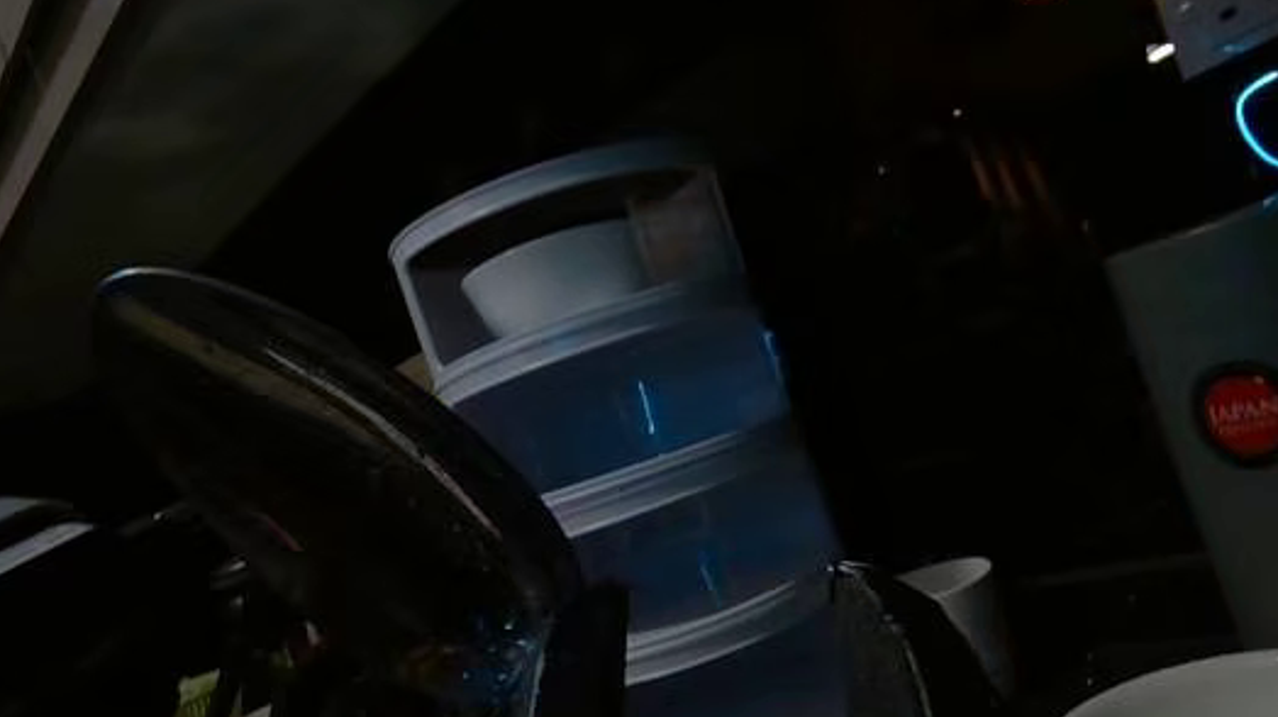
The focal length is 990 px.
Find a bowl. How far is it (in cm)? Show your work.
Location: (547, 279)
Opposite edges: (474, 307), (634, 248)
Apparent size = √((634 - 474)² + (307 - 248)²) = 171 px
Physical size ≈ 10.2 cm
Distance from the camera = focal length × physical size / apparent size = 990 × 10.2 / 171 = 59.1 cm
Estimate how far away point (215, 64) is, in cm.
69.3
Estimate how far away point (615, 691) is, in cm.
8.4
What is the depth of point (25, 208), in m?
0.806
